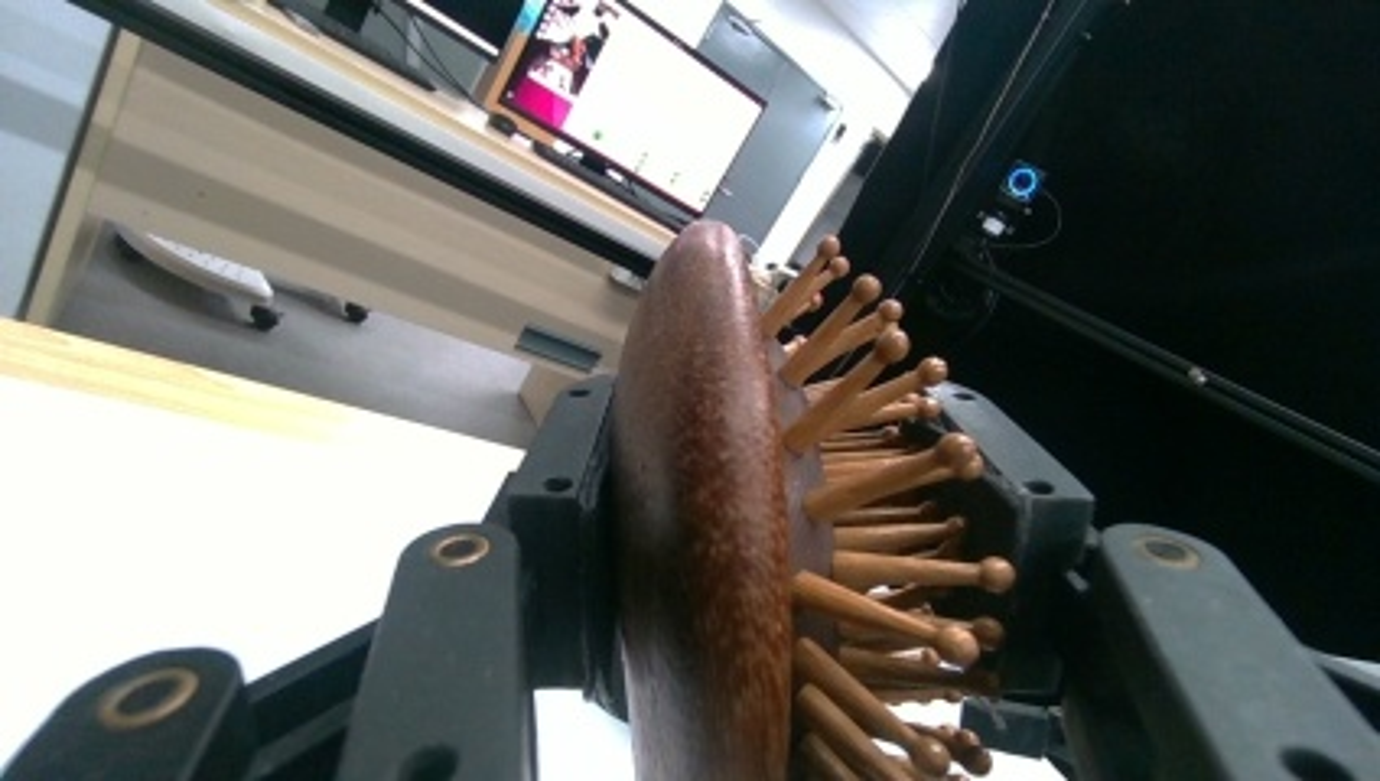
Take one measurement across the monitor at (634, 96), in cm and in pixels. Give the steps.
Actual size ≈ 63.5 cm
Edge pixels: (512, 38), (741, 148)
Size in the image = √((741 − 512)² + (148 − 38)²) = 254 px
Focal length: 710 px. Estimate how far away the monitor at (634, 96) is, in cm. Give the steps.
Distance = focal length × actual size ÷ size in the image = 710 × 63.5 ÷ 254 = 177.5 cm
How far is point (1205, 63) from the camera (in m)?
1.264
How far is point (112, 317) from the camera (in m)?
1.477
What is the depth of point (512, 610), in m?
0.063
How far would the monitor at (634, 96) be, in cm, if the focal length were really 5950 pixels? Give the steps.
Distance = focal length × actual size ÷ size in the image = 5950 × 63.5 ÷ 254 = 1487.5 cm
